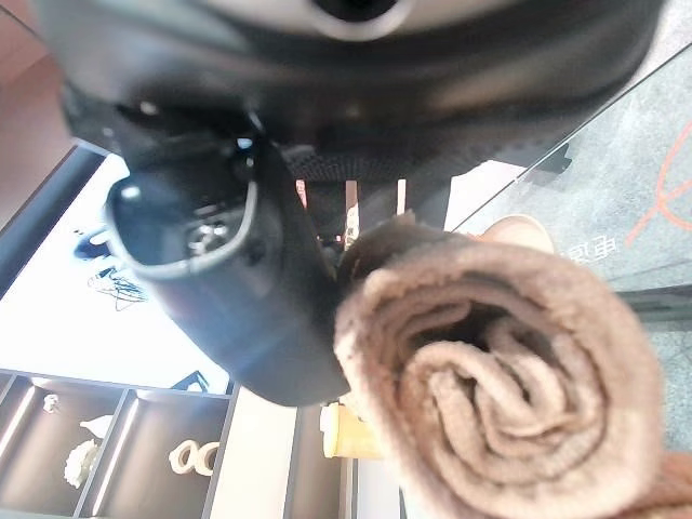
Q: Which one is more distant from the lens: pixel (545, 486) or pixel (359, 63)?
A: Pixel (545, 486).
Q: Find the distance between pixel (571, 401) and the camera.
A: 71 mm.
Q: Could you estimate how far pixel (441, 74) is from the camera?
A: 48 mm.
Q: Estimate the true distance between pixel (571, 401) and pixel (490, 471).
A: 23 mm.
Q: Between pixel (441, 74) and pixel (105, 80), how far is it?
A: 49 mm.
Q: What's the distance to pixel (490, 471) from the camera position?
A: 71 mm.
